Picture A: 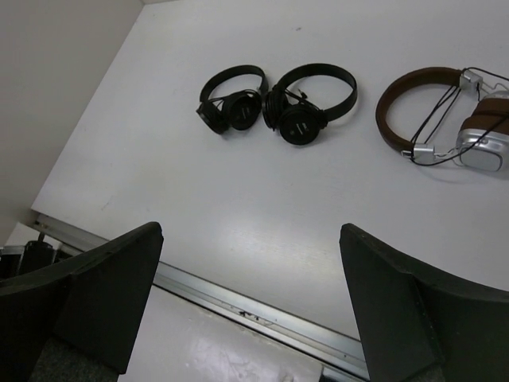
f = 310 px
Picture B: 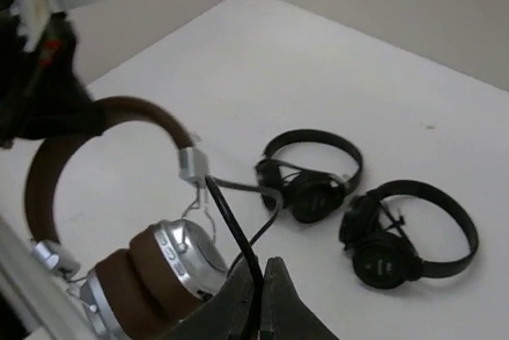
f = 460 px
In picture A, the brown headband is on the right.
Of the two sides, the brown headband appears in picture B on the left.
